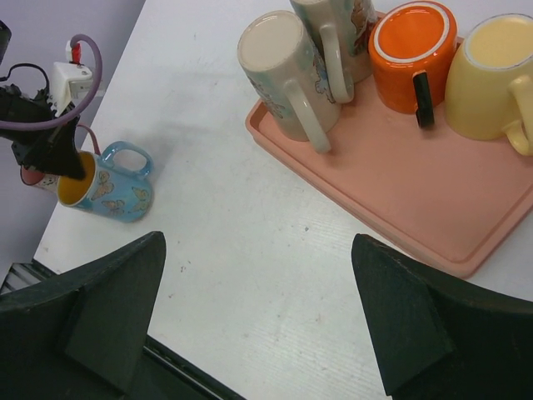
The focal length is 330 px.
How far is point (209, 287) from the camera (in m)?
0.461
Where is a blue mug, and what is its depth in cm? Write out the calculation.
Location: (115, 192)
Opposite edges: (98, 214), (118, 142)
Apparent size = √((118 - 98)² + (214 - 142)²) = 75 px
Physical size ≈ 11.2 cm
Distance = focal length · physical size / apparent size = 330 · 11.2 / 75 = 49.3 cm
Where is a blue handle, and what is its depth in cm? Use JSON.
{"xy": [108, 154], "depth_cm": 47.9}
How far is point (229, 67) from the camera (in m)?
0.560
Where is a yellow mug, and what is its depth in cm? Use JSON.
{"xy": [489, 85], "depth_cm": 27.8}
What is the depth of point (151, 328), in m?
0.483
